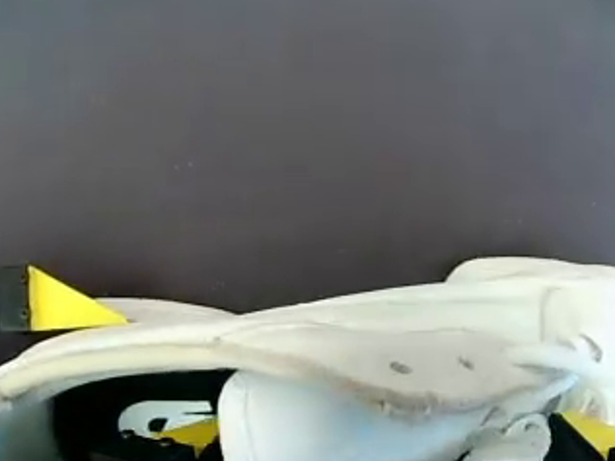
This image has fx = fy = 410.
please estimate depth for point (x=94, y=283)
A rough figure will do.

Roughly 17 centimetres.

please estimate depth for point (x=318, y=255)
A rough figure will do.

Roughly 17 centimetres.

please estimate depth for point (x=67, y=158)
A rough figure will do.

Roughly 17 centimetres.

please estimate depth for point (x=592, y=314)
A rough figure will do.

Roughly 12 centimetres.

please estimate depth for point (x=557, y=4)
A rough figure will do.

Roughly 22 centimetres.

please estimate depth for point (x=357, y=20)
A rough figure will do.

Roughly 20 centimetres.

